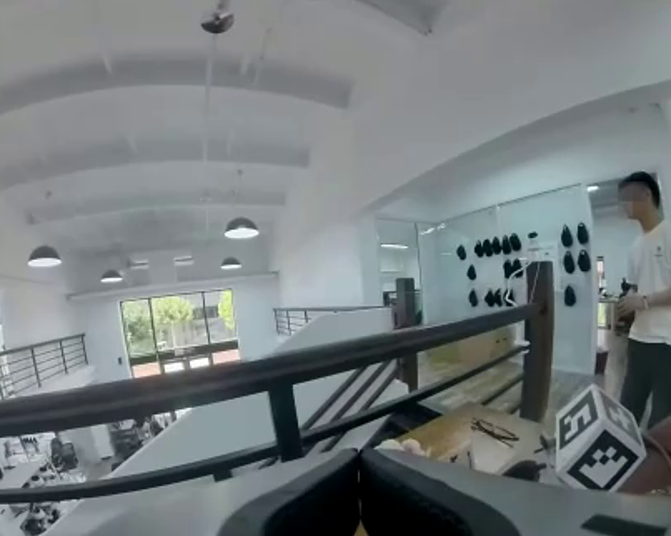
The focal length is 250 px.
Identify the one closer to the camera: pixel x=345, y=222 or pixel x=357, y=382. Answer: Pixel x=357, y=382.
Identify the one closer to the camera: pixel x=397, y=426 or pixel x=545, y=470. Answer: Pixel x=545, y=470.
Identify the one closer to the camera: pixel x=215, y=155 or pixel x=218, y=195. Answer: Pixel x=215, y=155.
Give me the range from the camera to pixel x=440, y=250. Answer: Approximately 4.36 m.
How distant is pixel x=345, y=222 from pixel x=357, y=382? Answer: Approximately 2.31 m.
